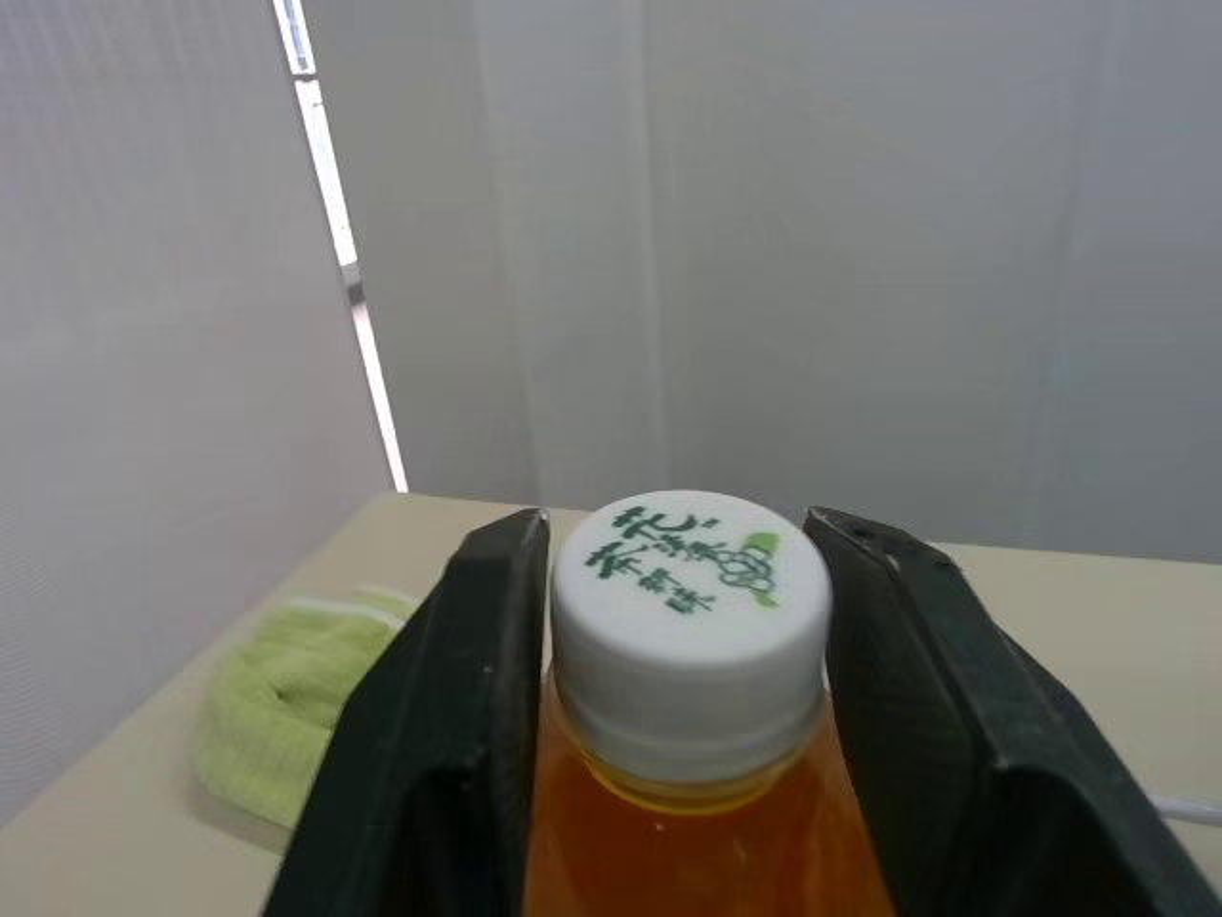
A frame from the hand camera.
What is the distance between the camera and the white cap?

7.7 centimeters

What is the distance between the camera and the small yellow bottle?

7.6 centimeters

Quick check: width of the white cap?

2.7 centimeters

